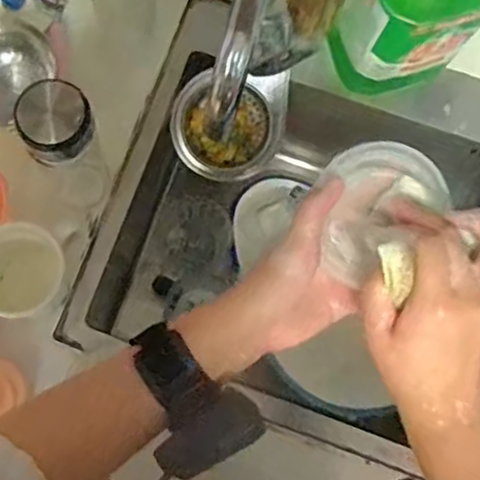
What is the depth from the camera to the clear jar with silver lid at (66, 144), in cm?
58.4
